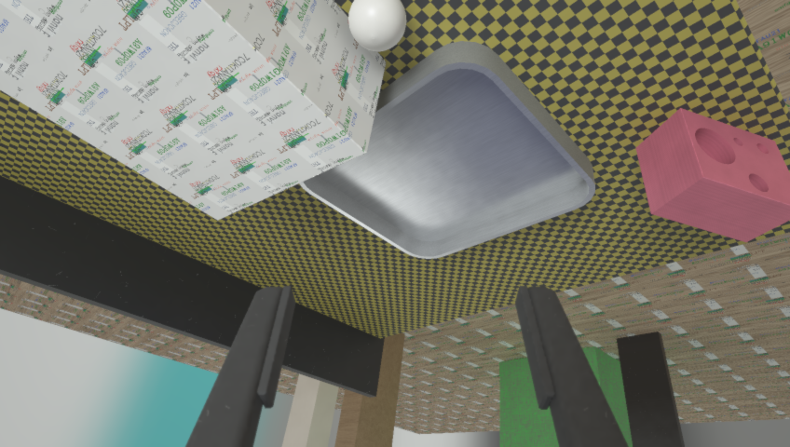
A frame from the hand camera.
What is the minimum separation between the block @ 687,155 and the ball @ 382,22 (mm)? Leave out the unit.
249
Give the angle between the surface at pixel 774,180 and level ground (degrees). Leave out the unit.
90
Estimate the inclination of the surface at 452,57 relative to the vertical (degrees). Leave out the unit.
0
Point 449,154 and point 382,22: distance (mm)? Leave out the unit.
181
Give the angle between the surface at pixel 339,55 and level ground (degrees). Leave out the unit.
90
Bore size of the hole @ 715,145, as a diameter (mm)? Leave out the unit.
38
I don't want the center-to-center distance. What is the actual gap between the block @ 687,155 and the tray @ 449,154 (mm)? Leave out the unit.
42
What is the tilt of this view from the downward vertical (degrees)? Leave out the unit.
57
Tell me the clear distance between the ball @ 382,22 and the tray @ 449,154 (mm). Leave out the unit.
36
